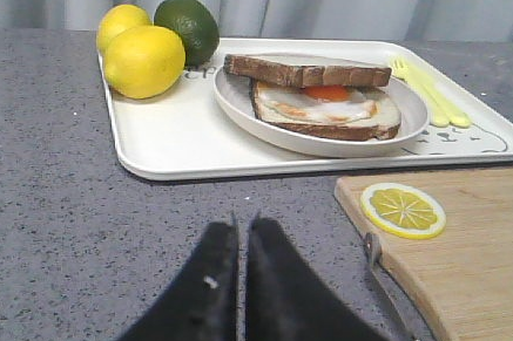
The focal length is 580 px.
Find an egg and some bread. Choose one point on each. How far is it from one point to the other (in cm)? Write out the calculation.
Egg: pixel (290, 102), depth ≈ 50.2 cm
Bread: pixel (282, 68), depth ≈ 47.9 cm
Difference across the image ≈ 2.9 cm
Depth difference = 50.2 - 47.9 = 2.3 cm
Straight-line distance = √(difference across the image² + depth difference²) = √(2.9² + 2.3²) = 3.7 cm
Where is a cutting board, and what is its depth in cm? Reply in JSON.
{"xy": [512, 287], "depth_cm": 35.2}
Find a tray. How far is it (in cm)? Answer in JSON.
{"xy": [175, 135], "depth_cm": 48.8}
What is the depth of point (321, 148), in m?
0.451
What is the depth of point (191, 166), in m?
0.447
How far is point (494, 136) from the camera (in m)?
0.571
